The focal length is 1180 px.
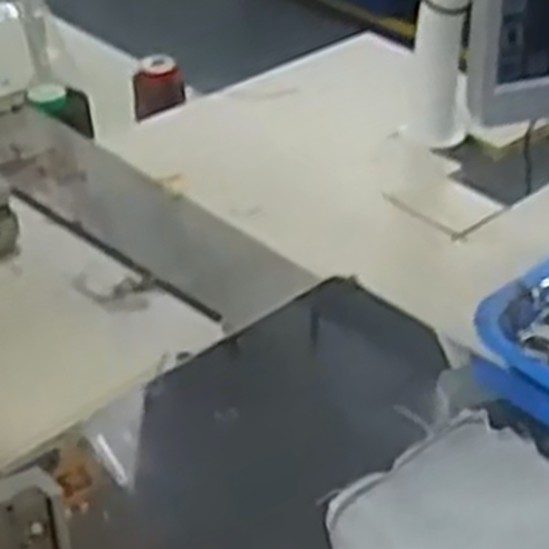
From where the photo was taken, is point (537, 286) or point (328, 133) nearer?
point (537, 286)

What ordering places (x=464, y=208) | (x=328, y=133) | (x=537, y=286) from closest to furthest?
(x=537, y=286) < (x=464, y=208) < (x=328, y=133)

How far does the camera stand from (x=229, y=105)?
0.89 metres

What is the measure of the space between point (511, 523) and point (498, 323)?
14.1cm

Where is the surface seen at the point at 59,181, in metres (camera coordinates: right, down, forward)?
(-0.136, -0.060, 0.775)

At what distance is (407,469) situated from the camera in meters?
0.52

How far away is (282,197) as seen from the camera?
86.4 centimetres

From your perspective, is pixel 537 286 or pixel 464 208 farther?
pixel 464 208

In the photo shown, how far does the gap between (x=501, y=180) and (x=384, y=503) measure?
382 millimetres

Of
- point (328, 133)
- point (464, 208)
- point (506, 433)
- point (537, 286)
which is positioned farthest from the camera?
point (328, 133)

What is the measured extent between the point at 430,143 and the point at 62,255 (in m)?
0.28

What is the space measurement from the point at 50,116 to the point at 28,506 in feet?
1.63

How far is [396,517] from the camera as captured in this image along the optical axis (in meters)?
0.50

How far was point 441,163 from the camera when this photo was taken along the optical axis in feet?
2.66

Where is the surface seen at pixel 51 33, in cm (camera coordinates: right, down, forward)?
(-19.6, -21.4, 107.0)

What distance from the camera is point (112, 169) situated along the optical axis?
77.6 centimetres

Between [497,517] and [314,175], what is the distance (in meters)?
0.41

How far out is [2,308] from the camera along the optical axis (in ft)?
2.12

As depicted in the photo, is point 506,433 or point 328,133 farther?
point 328,133

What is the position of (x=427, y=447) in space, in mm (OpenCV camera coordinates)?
(68, 77, 525)

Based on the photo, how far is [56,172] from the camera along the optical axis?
778mm

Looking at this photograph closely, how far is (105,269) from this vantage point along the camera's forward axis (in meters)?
0.68

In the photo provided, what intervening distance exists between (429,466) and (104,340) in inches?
7.86
